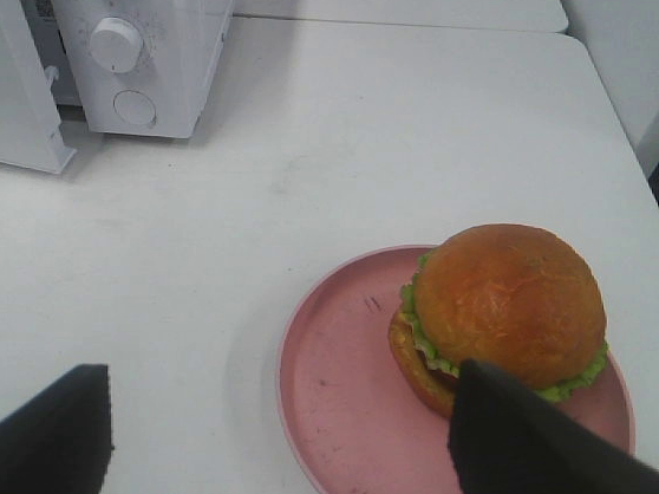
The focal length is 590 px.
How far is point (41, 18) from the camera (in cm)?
45.1
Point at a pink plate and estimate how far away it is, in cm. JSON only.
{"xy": [339, 392], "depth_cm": 37.8}
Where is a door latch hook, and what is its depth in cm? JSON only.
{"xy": [51, 75], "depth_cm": 48.1}
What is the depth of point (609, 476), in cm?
7.7
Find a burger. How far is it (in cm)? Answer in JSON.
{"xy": [508, 306], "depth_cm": 31.1}
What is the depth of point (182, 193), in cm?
50.5
